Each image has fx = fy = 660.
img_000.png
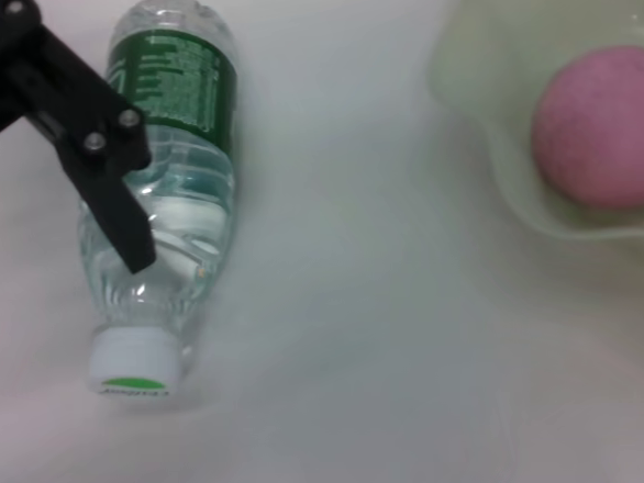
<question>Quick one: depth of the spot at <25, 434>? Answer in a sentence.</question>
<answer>In camera coordinates, the spot at <25, 434> has a depth of 10.3 inches.</answer>
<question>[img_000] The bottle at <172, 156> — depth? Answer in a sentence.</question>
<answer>The camera is separated from the bottle at <172, 156> by 10.0 inches.</answer>
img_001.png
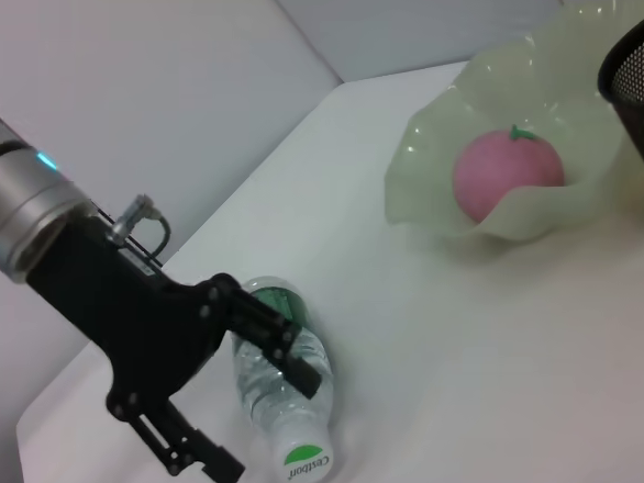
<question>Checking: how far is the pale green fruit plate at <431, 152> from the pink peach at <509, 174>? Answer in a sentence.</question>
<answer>The distance from the pale green fruit plate at <431, 152> to the pink peach at <509, 174> is 4.4 inches.</answer>
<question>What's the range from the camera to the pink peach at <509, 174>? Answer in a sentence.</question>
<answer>The pink peach at <509, 174> lies at roughly 15.3 inches from the camera.</answer>
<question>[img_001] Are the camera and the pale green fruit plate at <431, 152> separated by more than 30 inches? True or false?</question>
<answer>False.</answer>
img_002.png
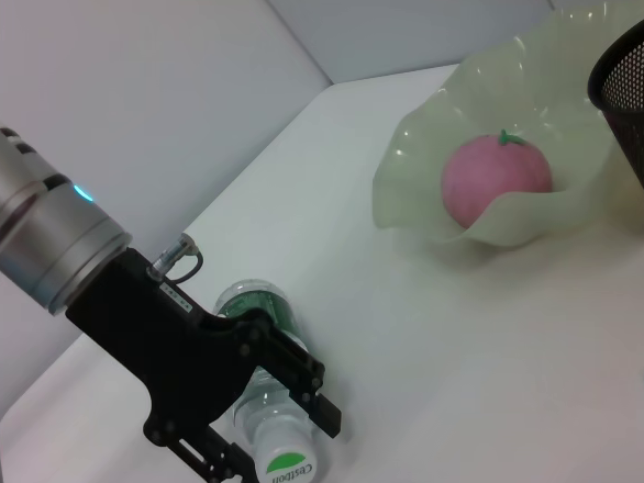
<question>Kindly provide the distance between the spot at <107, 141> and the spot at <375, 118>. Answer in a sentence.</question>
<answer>A string stretched from the spot at <107, 141> to the spot at <375, 118> would measure 13.3 inches.</answer>
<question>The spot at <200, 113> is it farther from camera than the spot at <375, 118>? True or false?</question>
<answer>True.</answer>
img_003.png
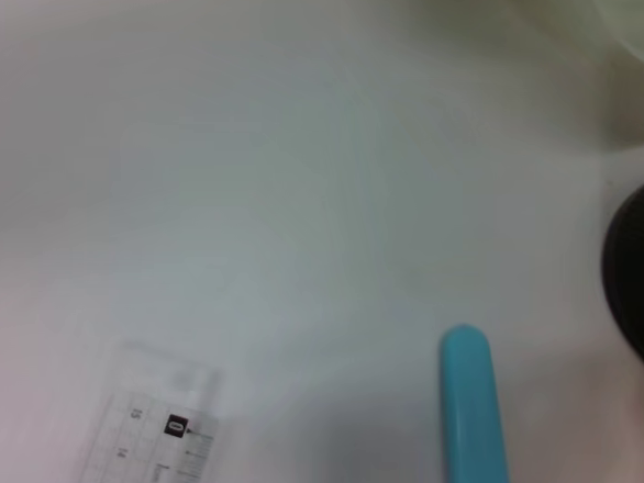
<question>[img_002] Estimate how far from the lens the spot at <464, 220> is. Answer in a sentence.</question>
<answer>In camera coordinates, the spot at <464, 220> has a depth of 16.0 inches.</answer>
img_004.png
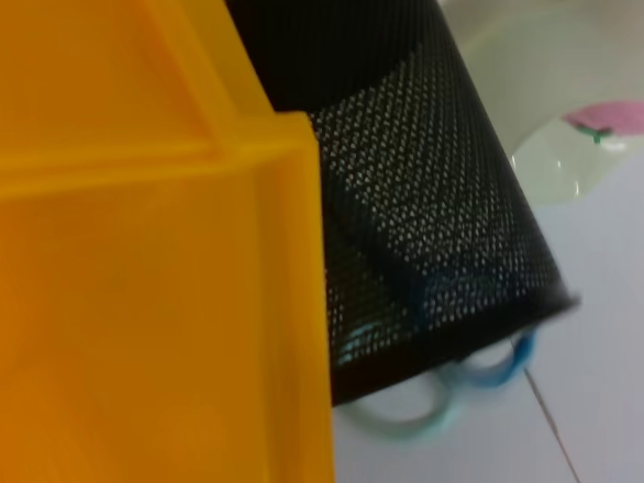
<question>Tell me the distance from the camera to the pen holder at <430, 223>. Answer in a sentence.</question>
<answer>From where the picture was taken, the pen holder at <430, 223> is about 6.1 inches away.</answer>
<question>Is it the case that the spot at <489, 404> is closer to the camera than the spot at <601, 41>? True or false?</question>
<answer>False.</answer>
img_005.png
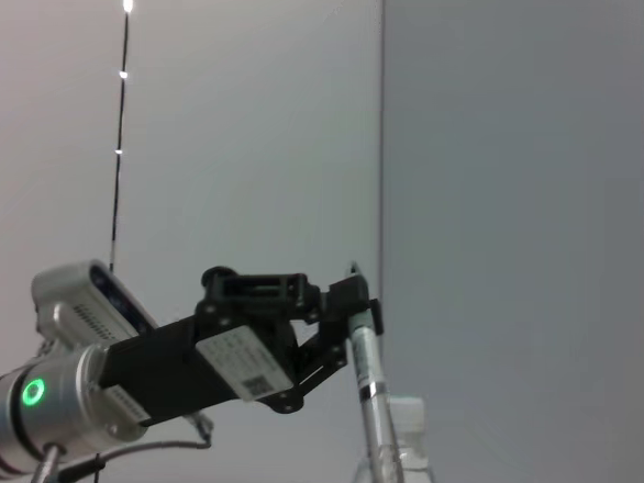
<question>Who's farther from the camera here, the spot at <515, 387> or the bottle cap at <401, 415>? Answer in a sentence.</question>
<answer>Depth comparison of the spot at <515, 387> and the bottle cap at <401, 415>: the farther is the spot at <515, 387>.</answer>
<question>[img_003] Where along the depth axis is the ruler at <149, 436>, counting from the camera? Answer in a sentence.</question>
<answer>The z-distance from the camera to the ruler at <149, 436> is 6.9 inches.</answer>
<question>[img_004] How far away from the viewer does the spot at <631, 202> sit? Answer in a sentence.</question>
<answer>Along the camera's viewing axis, the spot at <631, 202> is 23.0 inches out.</answer>
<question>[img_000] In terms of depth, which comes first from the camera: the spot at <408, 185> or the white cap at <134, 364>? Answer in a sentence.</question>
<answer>Looking at the spot at <408, 185> and the white cap at <134, 364>, what sits nearer the lens is the white cap at <134, 364>.</answer>
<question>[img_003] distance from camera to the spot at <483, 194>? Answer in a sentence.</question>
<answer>The camera is separated from the spot at <483, 194> by 8.6 inches.</answer>
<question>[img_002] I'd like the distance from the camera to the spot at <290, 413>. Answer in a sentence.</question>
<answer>By my estimate, the spot at <290, 413> is 14.4 inches from the camera.</answer>
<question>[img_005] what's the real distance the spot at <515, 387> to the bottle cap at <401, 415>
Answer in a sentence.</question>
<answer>In the real scene, the spot at <515, 387> and the bottle cap at <401, 415> are separated by 14.0 inches, point to point.</answer>
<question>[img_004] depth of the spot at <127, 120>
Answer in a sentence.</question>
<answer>Looking through the camera, the spot at <127, 120> is about 3.6 inches away.</answer>
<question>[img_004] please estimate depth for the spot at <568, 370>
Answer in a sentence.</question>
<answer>The spot at <568, 370> has a depth from the camera of 19.0 inches.</answer>
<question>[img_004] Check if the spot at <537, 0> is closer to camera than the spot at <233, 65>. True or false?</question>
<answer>False.</answer>
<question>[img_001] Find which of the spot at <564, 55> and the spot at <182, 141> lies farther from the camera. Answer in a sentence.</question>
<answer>Between the spot at <564, 55> and the spot at <182, 141>, the object deeper in the scene is the spot at <182, 141>.</answer>
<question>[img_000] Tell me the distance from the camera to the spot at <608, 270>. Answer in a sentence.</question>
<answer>The camera sees the spot at <608, 270> at a depth of 10.6 inches.</answer>
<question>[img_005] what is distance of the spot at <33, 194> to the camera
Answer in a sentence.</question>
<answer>The image puts the spot at <33, 194> at a depth of 29.6 inches.</answer>
